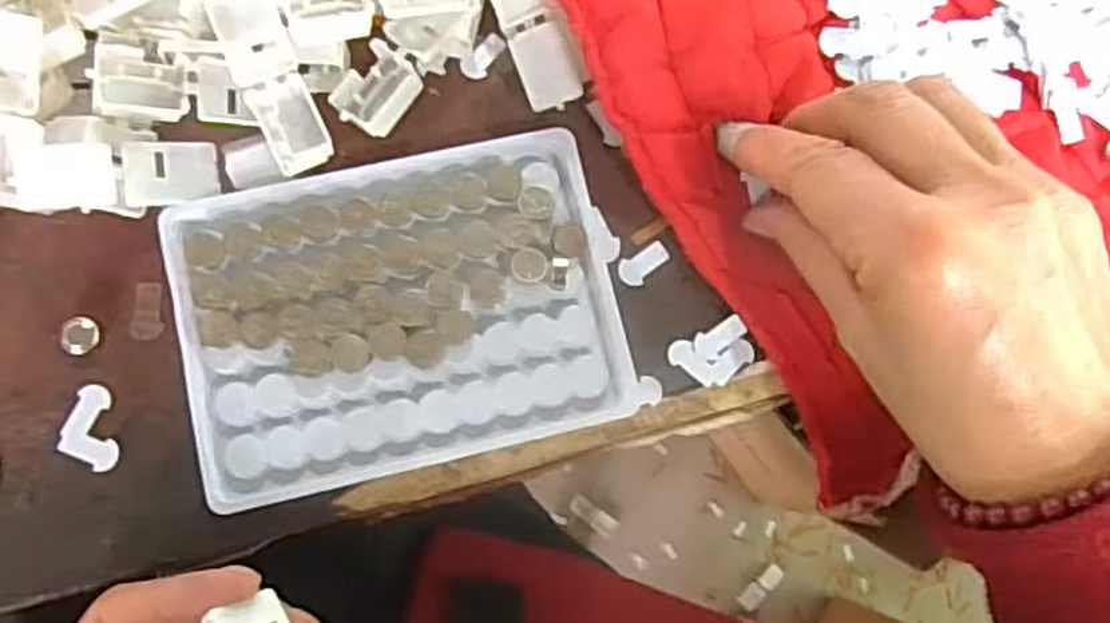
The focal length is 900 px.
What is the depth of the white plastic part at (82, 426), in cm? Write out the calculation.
Opposite edges: (93, 383), (93, 472)
Physical size ≈ 2.6 cm
Size in the image = 472 - 383 = 89 px
Depth = focal length · physical size / size in the image = 900 · 2.6 / 89 = 26.3 cm
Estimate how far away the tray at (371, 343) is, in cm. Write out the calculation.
Opposite edges: (178, 337), (617, 247)
Physical size ≈ 13.7 cm
Size in the image = √((617 - 178)² + (337 - 247)²) = 448 px
Depth = focal length · physical size / size in the image = 900 · 13.7 / 448 = 27.5 cm
